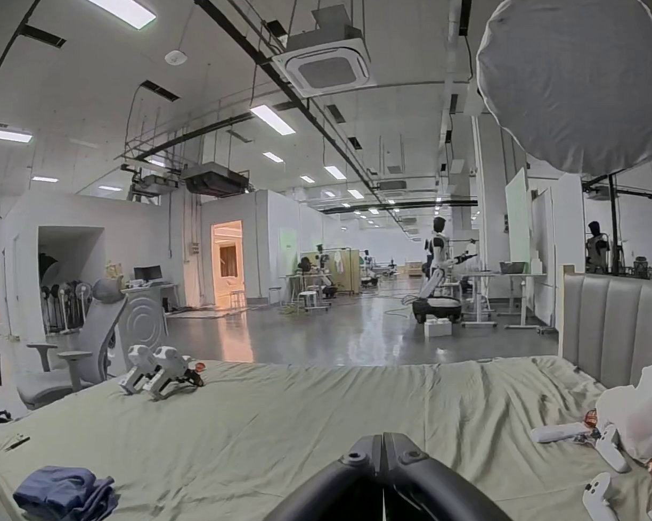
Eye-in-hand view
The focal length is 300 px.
Question: Could you estimate how far the pale green sheet at x=291, y=426 is from the camera? Write 'NOT_FOUND' for anything that's not in the picture.
Answer: 28.1 inches.

Question: What is the direct line distance between pixel x=513, y=341 and pixel x=509, y=486?
Answer: 115.4 inches.

